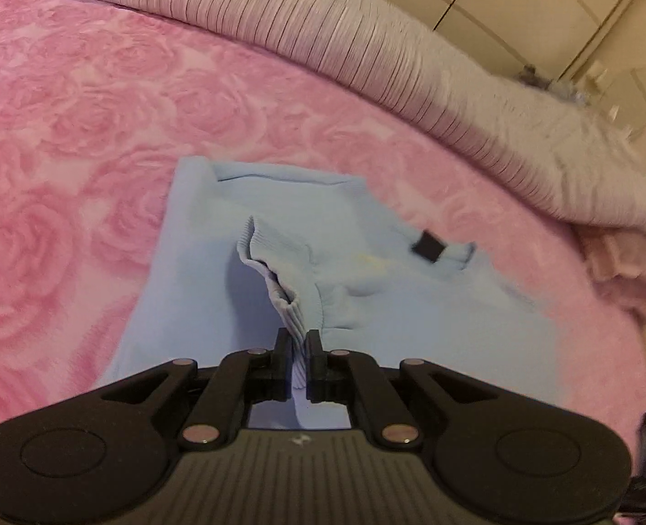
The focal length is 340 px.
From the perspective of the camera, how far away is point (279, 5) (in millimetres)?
398

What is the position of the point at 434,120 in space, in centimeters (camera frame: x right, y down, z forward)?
(18.7, -23.2, 50.6)

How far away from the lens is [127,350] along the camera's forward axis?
16.0cm

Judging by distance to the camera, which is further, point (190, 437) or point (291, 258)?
point (291, 258)

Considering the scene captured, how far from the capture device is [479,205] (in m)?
0.480

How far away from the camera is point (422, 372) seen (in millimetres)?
89

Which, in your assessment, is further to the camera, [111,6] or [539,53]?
[539,53]

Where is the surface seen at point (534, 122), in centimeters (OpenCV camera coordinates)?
(48.2, -30.9, 61.1)

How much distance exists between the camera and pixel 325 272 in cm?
24.1

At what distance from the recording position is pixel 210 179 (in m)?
0.239

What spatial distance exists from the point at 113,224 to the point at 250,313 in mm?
114

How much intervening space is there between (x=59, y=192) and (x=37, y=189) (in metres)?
0.020

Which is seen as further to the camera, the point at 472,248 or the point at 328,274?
the point at 472,248

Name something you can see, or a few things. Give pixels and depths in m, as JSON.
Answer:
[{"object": "ribbed pale-mauve quilt", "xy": [353, 40], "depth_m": 0.435}]

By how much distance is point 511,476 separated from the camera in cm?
4.5

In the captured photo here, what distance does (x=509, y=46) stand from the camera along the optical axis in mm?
1440

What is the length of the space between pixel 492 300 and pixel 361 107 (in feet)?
1.064

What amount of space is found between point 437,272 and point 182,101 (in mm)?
308
